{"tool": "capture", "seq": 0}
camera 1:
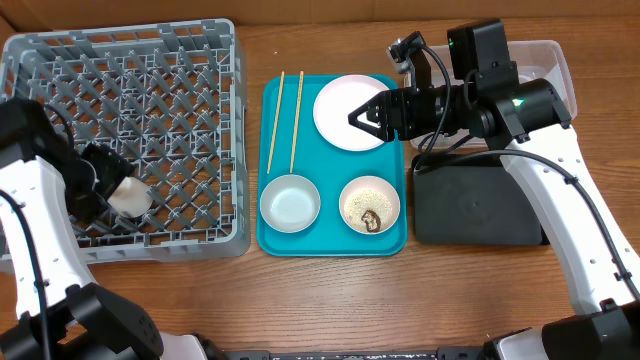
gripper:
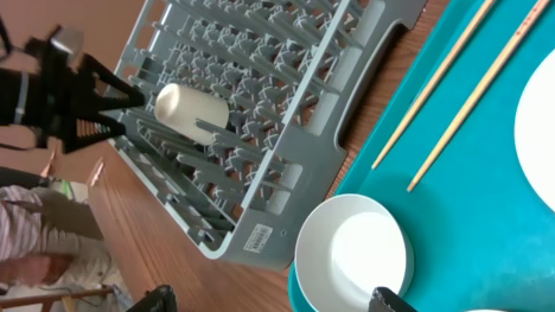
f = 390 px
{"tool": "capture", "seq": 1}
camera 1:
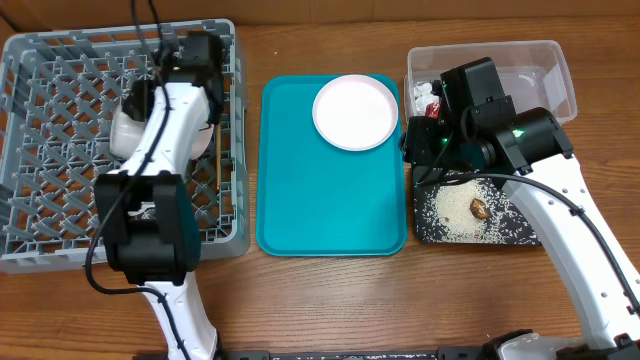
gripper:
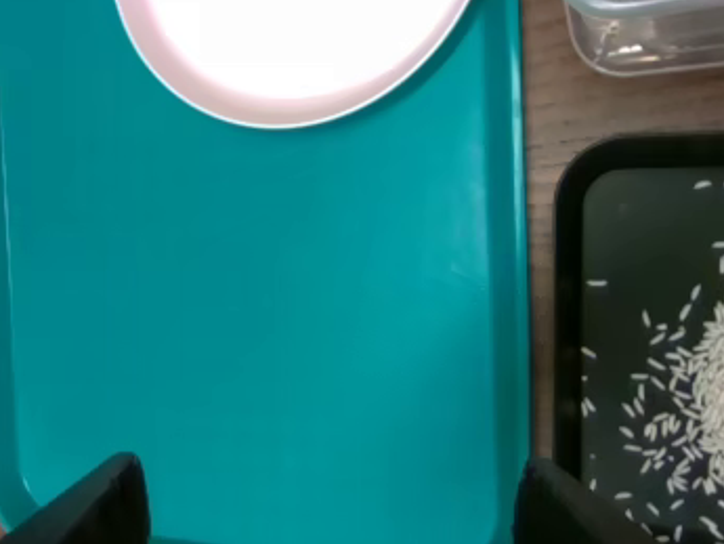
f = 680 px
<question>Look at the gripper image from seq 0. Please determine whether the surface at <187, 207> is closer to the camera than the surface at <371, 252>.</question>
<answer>No</answer>
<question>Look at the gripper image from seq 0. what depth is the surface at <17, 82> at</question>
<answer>37.4cm</answer>
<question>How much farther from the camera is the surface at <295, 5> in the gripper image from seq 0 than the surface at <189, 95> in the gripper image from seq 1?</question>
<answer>22.5cm</answer>
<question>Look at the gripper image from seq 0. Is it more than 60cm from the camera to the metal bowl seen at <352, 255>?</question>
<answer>No</answer>
